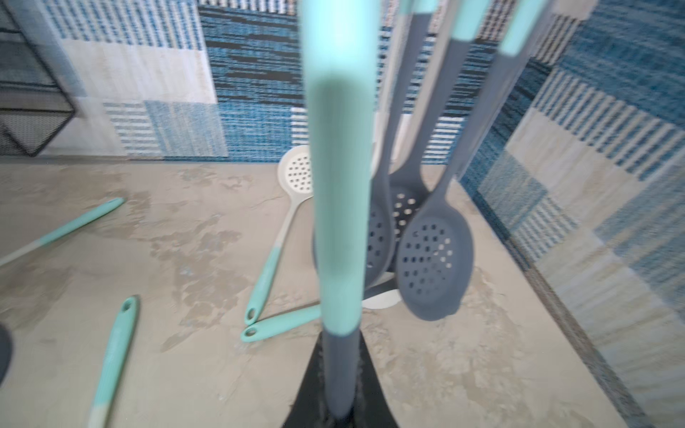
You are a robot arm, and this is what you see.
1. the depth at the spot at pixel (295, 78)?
0.461 m
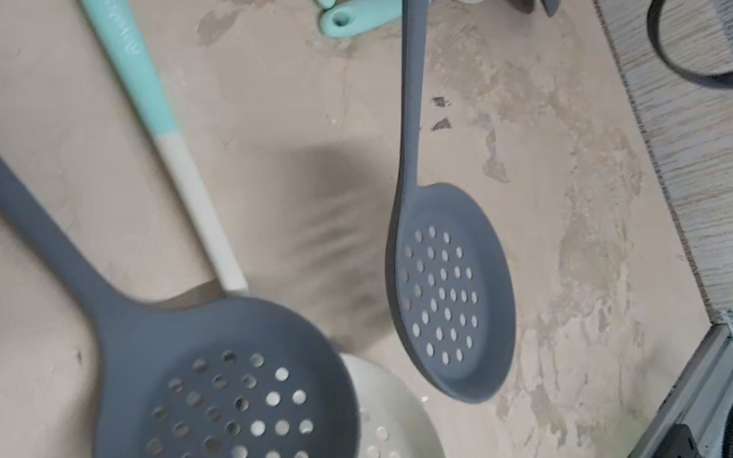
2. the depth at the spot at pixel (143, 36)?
0.265 m
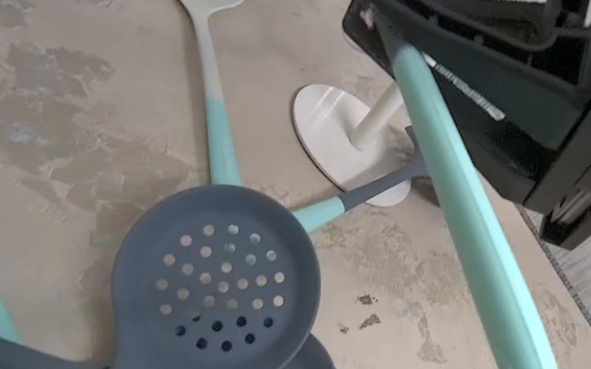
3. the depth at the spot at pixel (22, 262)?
0.291 m
